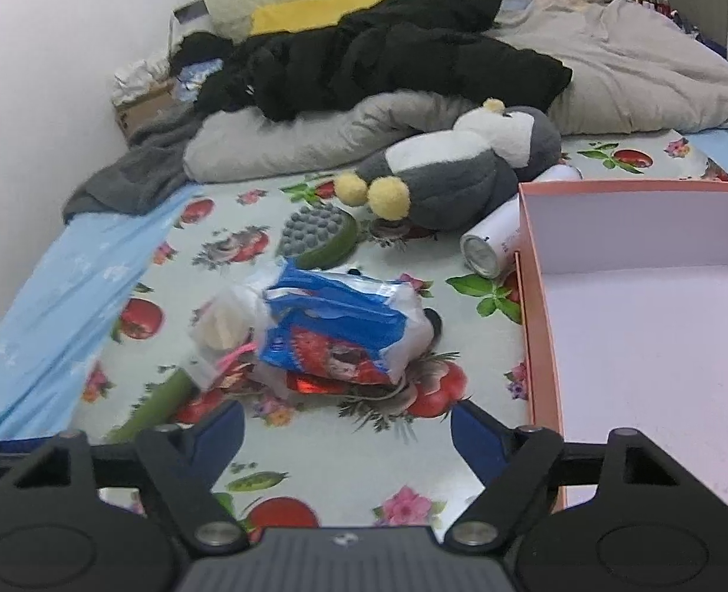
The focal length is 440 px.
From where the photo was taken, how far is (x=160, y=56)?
64.23 inches

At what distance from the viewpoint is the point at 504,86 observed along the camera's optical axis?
59.3 cm

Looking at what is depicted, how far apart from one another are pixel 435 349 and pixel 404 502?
0.532ft

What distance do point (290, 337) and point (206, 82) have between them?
3.096 ft

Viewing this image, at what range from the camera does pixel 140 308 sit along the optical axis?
55.2 cm

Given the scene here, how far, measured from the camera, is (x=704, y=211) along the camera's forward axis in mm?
367

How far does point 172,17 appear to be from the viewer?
169.9 centimetres

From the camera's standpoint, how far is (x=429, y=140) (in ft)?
1.706

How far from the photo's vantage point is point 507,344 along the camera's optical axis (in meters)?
0.424

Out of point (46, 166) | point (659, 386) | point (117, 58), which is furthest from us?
point (117, 58)

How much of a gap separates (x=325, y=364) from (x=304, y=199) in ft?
1.225

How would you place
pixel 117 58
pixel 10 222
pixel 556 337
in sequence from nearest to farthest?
pixel 556 337, pixel 10 222, pixel 117 58

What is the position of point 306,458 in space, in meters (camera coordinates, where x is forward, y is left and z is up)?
(0.379, 0.052, -0.148)

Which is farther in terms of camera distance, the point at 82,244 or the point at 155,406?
the point at 82,244

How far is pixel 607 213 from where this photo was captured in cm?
40.1

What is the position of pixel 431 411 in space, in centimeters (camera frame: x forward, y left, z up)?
(38.9, -6.3, -10.5)

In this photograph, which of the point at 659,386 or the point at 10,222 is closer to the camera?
the point at 659,386

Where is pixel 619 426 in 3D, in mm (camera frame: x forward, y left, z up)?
(325, -225, -113)

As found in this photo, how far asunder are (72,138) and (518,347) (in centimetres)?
180.8

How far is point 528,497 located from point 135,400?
1.669 feet

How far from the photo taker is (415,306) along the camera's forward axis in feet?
1.352

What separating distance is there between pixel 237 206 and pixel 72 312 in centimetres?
34.3

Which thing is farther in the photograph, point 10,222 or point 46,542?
point 10,222
